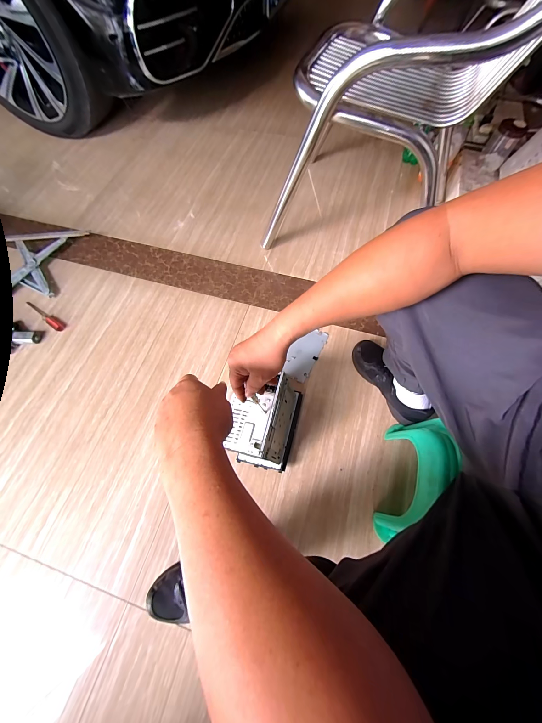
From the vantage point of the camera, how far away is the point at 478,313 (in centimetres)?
34.2

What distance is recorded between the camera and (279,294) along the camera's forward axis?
0.890m

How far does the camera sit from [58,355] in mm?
836

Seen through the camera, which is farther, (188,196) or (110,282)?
(188,196)

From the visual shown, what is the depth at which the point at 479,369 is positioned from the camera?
35.7cm

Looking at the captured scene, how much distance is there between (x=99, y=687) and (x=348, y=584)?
70.1 cm

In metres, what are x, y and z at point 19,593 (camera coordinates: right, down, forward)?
(-1.186, 1.091, 1.246)

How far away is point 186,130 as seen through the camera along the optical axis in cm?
132.1

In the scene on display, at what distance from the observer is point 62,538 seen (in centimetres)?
64.6

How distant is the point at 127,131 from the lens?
132.9cm

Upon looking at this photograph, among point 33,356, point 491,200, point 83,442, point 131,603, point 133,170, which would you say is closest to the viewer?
point 491,200

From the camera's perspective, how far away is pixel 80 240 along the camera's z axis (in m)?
1.023

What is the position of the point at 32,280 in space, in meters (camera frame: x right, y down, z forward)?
(-0.844, -0.287, 0.939)

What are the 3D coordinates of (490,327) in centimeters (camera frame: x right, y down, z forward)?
(28.3, -4.4, 34.1)

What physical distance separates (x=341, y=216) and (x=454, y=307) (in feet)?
2.817

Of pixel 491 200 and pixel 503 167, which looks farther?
pixel 503 167

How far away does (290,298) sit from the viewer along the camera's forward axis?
2.896 feet

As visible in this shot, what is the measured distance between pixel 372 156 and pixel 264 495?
1.428 meters

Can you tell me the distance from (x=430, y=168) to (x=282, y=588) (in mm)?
867

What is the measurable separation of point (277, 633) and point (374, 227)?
3.877ft

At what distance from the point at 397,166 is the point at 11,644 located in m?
2.621

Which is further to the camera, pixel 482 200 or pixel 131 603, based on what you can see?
pixel 131 603

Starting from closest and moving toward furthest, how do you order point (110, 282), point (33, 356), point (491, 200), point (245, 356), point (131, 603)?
1. point (491, 200)
2. point (245, 356)
3. point (131, 603)
4. point (33, 356)
5. point (110, 282)
